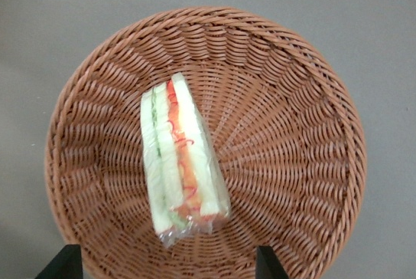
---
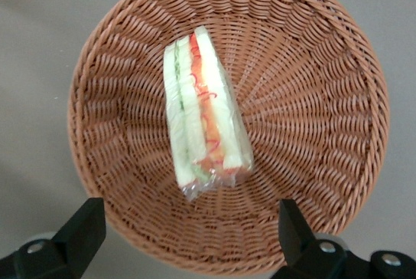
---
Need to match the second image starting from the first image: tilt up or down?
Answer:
down
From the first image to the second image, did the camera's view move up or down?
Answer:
down
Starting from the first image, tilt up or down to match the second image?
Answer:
down
